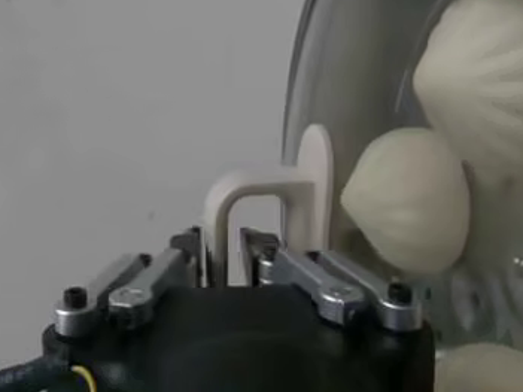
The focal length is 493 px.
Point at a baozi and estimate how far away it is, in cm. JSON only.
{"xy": [403, 197], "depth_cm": 23.5}
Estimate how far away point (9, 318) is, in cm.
51.5
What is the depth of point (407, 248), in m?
0.240
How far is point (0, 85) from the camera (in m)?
0.485
